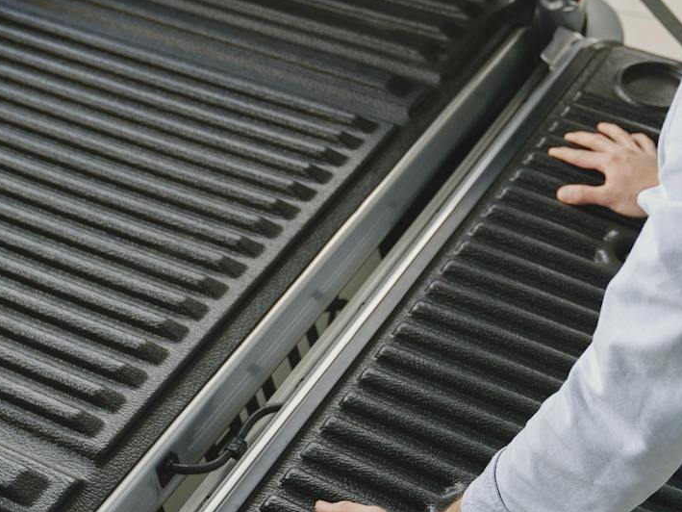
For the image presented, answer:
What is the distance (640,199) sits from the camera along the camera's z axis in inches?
39.7

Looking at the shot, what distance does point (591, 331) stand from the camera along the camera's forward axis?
1.78m

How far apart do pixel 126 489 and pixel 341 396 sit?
0.92ft

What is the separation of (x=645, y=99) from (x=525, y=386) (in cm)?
64

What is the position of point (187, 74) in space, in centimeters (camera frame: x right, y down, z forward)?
(-23, -27, 216)

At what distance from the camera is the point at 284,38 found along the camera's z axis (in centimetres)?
220

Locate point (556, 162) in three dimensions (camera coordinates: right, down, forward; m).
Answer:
(0.31, -0.13, 2.04)

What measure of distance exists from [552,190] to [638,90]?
11.2 inches

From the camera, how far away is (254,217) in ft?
6.28

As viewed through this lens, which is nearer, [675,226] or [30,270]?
[675,226]

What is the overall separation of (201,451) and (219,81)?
0.68 metres

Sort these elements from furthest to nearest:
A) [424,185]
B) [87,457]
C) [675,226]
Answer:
[424,185] > [87,457] > [675,226]

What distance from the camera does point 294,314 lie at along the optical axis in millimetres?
1795

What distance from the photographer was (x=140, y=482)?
5.20ft

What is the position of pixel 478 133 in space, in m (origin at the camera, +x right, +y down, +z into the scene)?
(0.21, -0.19, 2.15)

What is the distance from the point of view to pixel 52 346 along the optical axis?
1.75 m

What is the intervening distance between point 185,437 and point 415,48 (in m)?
0.79

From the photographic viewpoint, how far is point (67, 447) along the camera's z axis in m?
1.63

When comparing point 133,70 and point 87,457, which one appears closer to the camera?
point 87,457

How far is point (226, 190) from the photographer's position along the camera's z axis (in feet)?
6.43

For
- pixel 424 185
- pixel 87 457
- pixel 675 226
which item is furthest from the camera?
pixel 424 185

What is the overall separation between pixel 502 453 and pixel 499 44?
109 centimetres

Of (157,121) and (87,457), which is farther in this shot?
(157,121)
